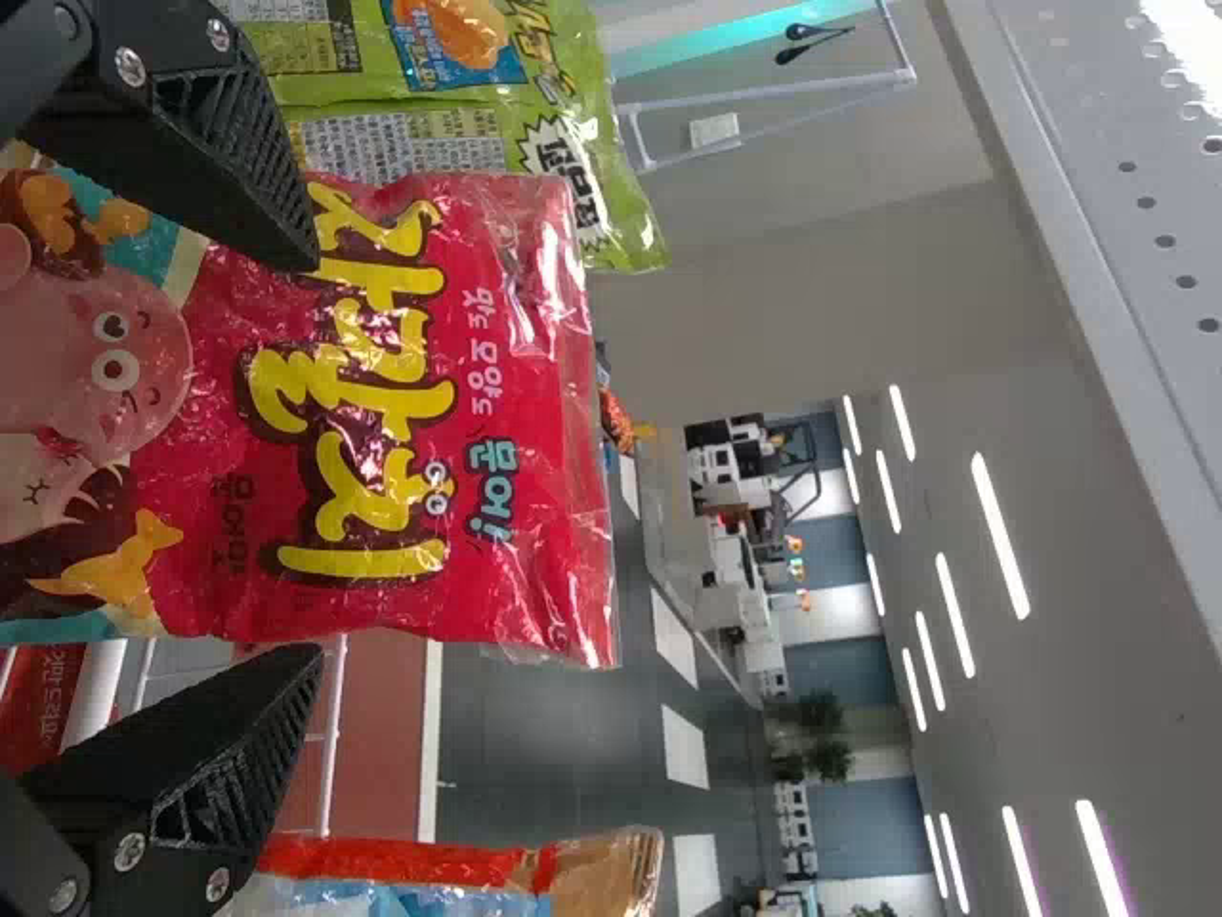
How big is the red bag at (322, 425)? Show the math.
Real span ≈ 12.6 cm
Endpoints: (165, 430), (597, 418)
Span in pixels = √((597 - 165)² + (430 - 418)²) = 432 px
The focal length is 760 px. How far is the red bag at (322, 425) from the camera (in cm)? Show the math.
Distance from the camera = focal length × real span / span in pixels = 760 × 12.6 / 432 = 22.2 cm
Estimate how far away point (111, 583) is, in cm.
18.7
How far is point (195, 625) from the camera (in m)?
0.195
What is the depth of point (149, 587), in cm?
19.1
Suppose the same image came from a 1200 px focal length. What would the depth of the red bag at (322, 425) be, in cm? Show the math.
Distance from the camera = focal length × real span / span in pixels = 1200 × 12.6 / 432 = 35.0 cm
